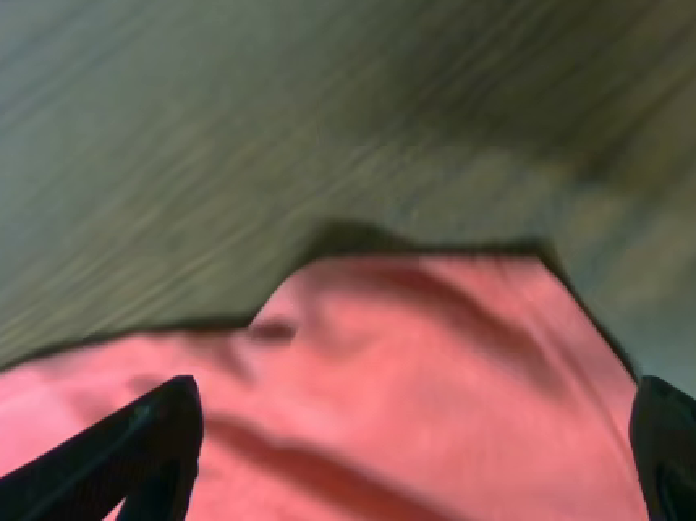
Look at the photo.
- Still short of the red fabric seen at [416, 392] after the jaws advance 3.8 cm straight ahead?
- Yes
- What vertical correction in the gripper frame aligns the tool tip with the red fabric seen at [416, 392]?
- Down by 6.2 cm
